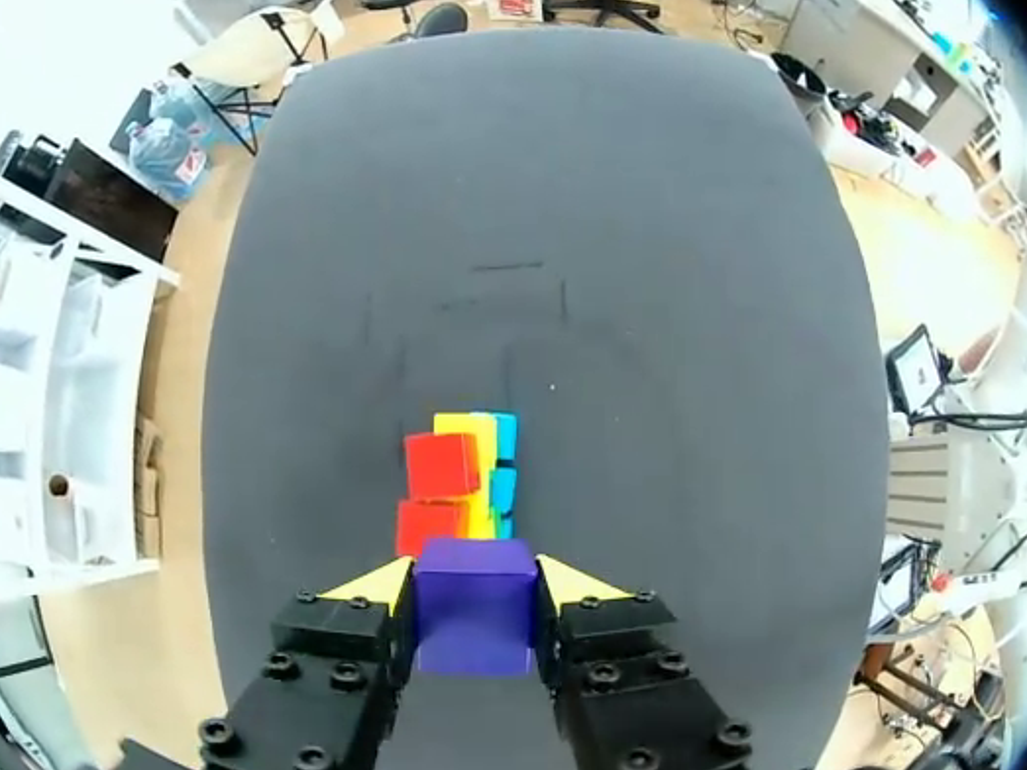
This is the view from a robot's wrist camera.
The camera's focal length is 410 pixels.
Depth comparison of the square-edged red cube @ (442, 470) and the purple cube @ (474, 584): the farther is the square-edged red cube.
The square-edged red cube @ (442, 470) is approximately 3.4 centimeters in width.
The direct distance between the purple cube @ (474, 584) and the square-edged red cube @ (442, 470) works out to 9.6 centimeters.
